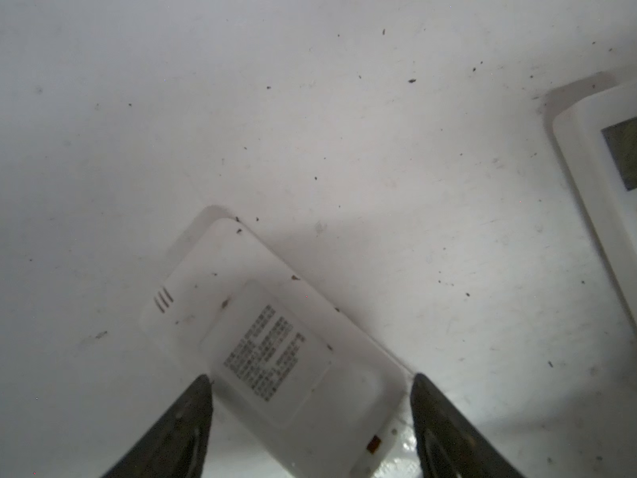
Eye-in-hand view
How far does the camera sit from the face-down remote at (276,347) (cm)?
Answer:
I'd estimate 10.0 cm.
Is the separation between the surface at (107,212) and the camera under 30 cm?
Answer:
Yes
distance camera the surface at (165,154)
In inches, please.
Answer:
That's 4.7 in.
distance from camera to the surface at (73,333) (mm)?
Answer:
It's 110 mm away.
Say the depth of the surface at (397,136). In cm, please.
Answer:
12.6 cm.
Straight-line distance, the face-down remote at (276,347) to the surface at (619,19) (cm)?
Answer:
That's roughly 22.5 cm.
